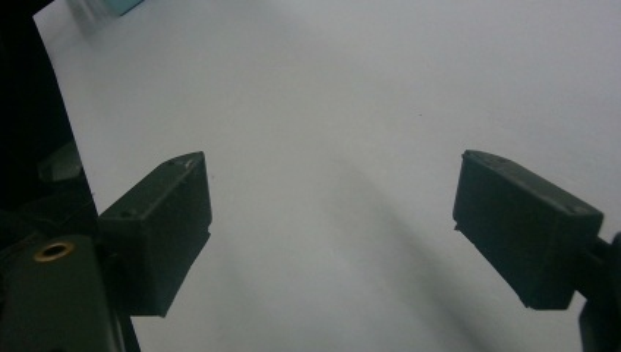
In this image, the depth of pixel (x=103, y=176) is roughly 233 mm.
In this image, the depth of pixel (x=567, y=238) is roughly 66 mm.
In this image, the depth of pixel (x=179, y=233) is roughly 79 mm.
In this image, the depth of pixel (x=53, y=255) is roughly 62 mm.
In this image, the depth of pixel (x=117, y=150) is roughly 243 mm.
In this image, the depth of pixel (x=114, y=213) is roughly 65 mm.
